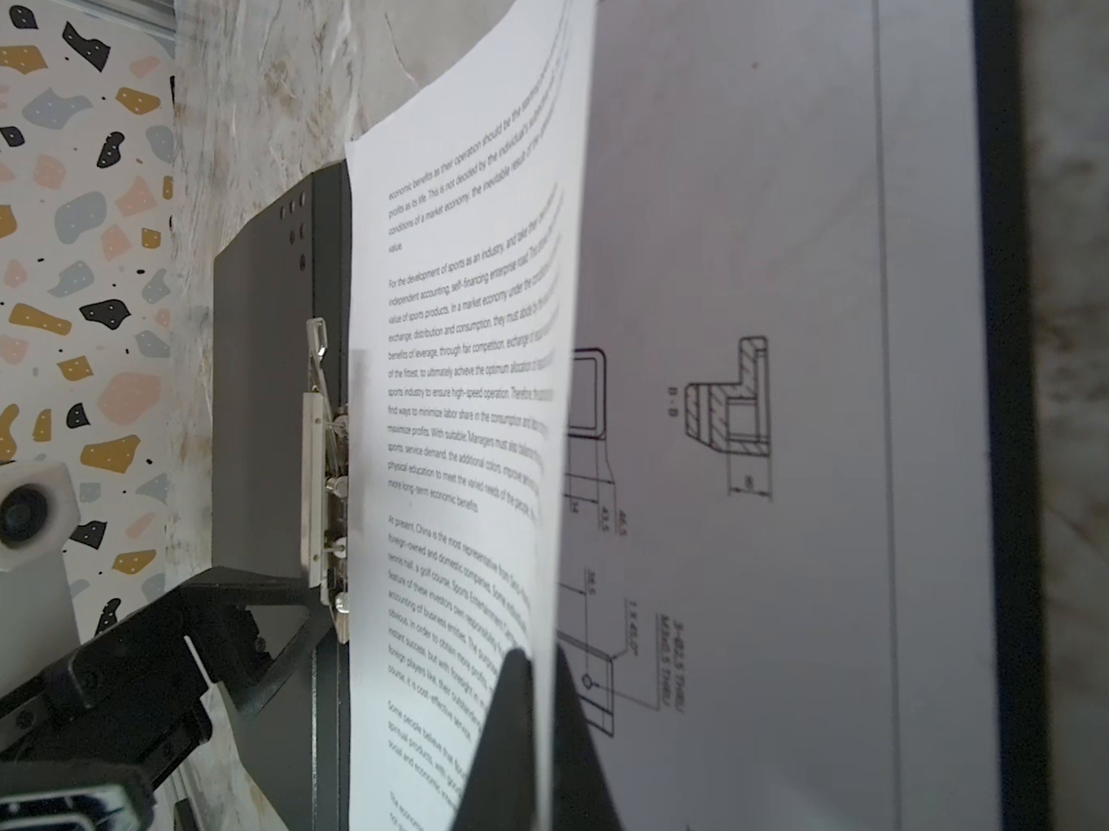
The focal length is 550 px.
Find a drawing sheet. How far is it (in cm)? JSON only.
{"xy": [776, 623], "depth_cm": 9.9}
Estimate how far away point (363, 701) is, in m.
0.22
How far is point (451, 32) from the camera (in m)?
0.19
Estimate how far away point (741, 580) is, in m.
0.10
